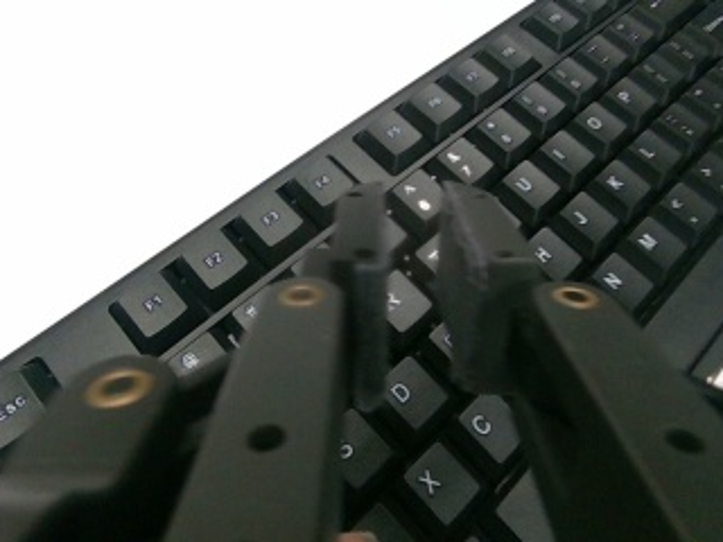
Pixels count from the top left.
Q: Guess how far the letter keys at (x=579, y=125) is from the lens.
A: 15.8 cm
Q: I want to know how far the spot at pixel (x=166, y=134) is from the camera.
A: 17.5 cm
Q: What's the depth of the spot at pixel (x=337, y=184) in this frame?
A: 14.3 cm
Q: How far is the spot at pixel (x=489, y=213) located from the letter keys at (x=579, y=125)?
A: 8.7 cm
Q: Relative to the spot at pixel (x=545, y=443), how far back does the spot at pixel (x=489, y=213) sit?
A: 2.3 cm
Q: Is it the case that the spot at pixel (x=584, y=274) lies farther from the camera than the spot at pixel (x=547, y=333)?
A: yes
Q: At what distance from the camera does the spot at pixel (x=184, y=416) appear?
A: 6.8 cm
